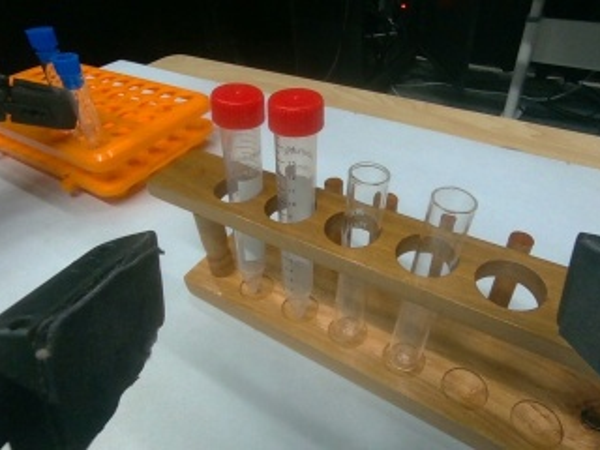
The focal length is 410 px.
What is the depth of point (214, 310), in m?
0.243
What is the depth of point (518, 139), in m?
0.405
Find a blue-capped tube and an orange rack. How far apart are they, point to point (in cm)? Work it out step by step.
Blue-capped tube: pixel (66, 60), depth ≈ 26.4 cm
Orange rack: pixel (154, 124), depth ≈ 32.8 cm
Gap across the image ≈ 4.2 cm
Depth gap = 32.8 − 26.4 = 6.4 cm
Straight-line distance = √(gap across the image² + depth gap²) = √(4.2² + 6.4²) = 7.7 cm
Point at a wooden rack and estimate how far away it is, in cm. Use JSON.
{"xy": [505, 389], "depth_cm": 18.1}
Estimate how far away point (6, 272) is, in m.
0.277
